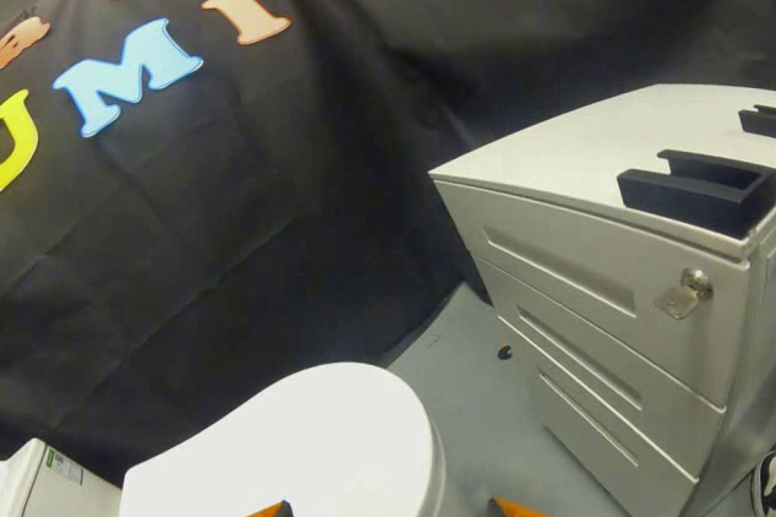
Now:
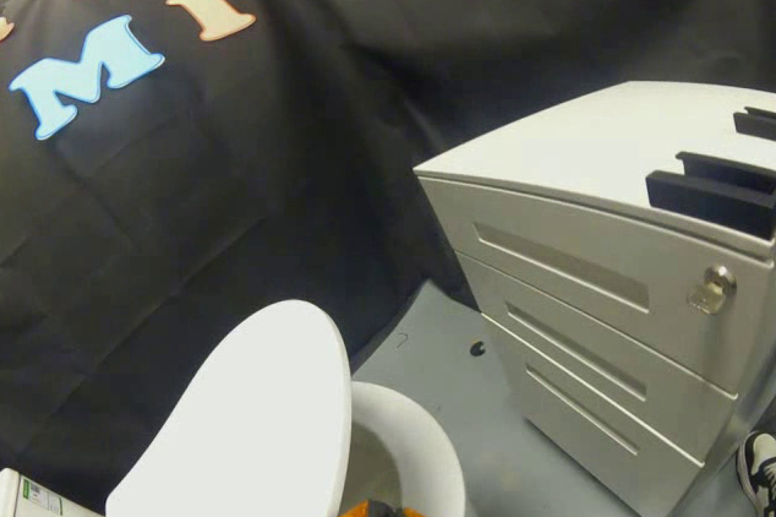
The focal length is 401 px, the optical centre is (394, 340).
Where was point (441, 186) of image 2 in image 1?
[451, 189]
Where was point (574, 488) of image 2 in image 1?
[583, 497]
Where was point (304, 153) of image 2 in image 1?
[342, 155]
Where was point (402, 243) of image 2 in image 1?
[438, 244]
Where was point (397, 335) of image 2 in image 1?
[428, 336]
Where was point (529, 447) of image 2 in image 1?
[544, 453]
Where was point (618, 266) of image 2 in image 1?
[605, 269]
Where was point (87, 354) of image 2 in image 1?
[124, 341]
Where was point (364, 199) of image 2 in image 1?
[402, 200]
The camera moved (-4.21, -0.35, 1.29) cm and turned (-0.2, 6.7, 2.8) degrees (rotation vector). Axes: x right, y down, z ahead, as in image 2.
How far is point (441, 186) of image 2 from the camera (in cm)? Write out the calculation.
Match in image 1: (451, 189)
Lens distortion: too large to triangulate
Depth by eye ≈ 37.9 cm
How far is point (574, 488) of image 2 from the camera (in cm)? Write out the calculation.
Match in image 1: (583, 497)
Lens distortion: too large to triangulate
Depth by eye ≈ 56.7 cm
